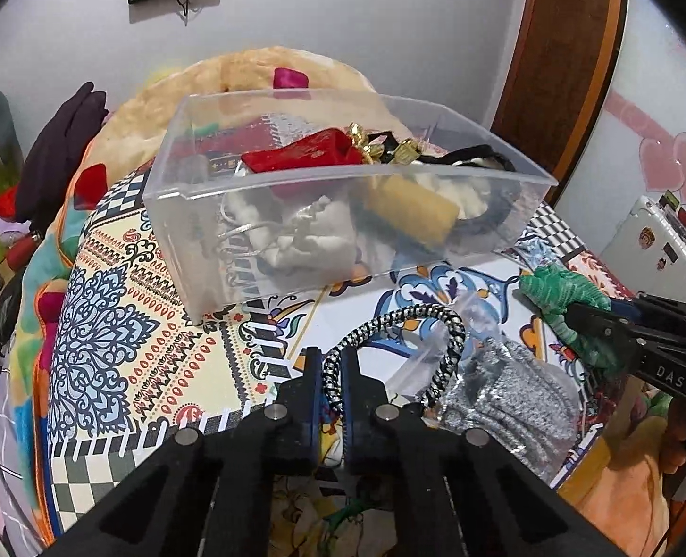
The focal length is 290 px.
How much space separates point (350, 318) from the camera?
152 millimetres

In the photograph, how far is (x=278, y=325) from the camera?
0.468 feet

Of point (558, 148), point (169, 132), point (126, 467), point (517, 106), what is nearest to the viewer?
point (126, 467)

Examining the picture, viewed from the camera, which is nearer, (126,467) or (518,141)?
(126,467)

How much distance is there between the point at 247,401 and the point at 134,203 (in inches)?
7.65

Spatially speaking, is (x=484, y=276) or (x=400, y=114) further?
(x=400, y=114)

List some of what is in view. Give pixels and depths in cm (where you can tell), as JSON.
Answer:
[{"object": "floral scrunchie", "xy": [332, 534]}, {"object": "clear bag", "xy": [512, 402]}, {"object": "yellow roll", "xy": [408, 209], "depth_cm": 13.7}, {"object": "red pouch", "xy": [304, 153], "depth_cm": 14.6}, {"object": "clear plastic box", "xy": [219, 279]}, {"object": "black-and-white braided hair band", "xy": [408, 313]}]

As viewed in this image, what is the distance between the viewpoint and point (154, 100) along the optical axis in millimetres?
443

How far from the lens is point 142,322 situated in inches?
5.04

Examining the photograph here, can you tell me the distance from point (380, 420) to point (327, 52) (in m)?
1.609

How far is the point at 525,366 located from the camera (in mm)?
114

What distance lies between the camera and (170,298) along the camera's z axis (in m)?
0.142

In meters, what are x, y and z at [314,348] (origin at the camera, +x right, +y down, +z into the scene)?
(-0.011, 0.029, 0.116)

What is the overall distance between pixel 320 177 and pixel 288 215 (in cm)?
2.1

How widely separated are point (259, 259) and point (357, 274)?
6.1 centimetres

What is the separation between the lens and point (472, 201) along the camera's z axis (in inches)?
5.92

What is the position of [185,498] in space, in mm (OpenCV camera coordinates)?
(-34, 48, 43)

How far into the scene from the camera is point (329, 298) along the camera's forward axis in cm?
15.9
